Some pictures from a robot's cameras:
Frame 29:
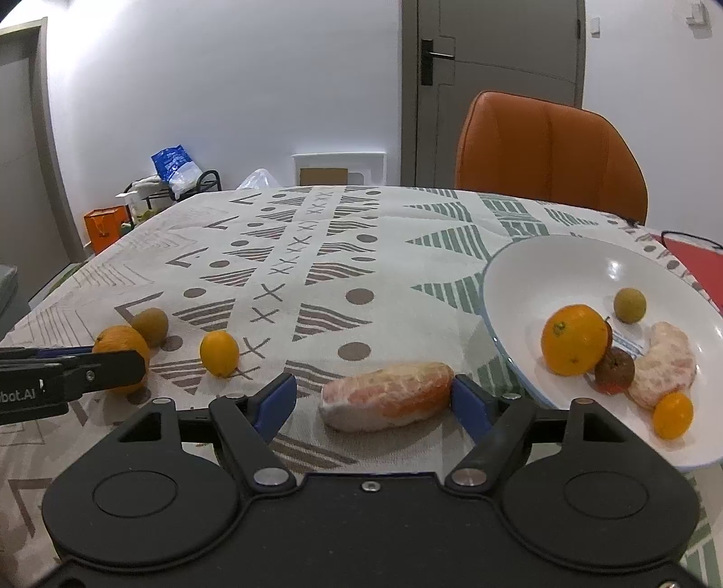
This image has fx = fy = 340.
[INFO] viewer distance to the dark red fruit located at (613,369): 0.14 m.
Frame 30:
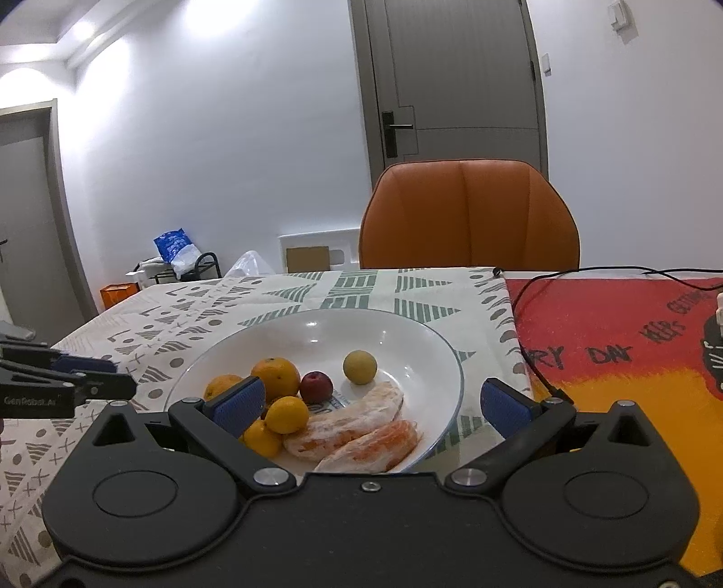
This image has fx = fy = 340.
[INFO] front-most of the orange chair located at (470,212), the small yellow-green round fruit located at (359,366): The small yellow-green round fruit.
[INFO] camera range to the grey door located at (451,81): 1.33 m.
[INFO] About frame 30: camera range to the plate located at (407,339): 0.26 m.
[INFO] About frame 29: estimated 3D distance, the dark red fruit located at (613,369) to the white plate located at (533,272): 0.09 m.
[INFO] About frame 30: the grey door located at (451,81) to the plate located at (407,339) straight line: 1.55 m.
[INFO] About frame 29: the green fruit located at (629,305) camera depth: 0.19 m.
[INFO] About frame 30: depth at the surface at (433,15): 1.20 m.
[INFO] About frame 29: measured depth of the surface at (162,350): 0.19 m.
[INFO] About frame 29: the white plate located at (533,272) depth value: 0.21 m.
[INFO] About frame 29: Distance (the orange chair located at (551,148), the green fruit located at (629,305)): 0.57 m.
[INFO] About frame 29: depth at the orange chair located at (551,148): 0.61 m.
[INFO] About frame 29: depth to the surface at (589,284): 0.22 m.
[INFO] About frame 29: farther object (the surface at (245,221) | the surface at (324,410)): The surface at (245,221).
